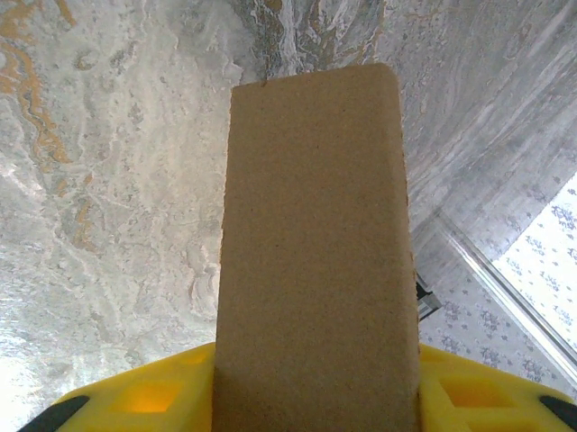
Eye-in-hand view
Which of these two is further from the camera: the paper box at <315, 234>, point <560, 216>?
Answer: point <560, 216>
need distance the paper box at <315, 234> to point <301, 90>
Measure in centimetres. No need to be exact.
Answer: approx. 3 cm
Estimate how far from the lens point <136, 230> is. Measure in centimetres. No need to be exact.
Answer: approx. 17 cm
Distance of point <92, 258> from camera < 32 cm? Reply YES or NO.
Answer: YES
